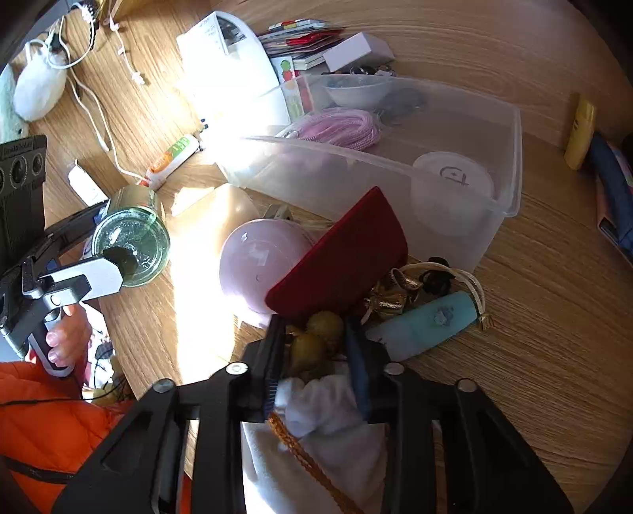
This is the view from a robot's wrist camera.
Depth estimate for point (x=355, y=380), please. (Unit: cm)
8.1 centimetres

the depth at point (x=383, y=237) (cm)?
11.6 centimetres

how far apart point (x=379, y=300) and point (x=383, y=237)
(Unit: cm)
3.5 centimetres

